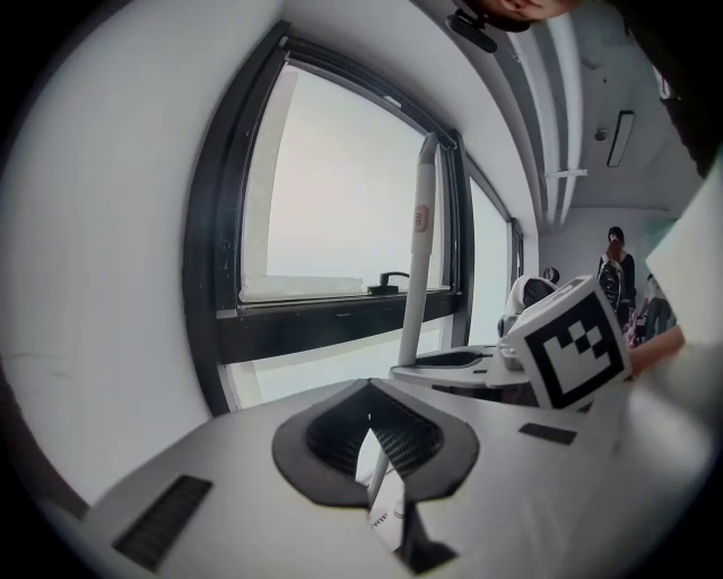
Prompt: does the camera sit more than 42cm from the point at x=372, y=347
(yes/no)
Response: yes

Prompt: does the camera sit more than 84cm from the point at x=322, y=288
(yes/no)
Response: no

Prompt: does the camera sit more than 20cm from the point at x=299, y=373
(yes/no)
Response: yes

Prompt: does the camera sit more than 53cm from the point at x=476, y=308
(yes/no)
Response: yes

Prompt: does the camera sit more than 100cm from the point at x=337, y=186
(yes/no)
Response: no

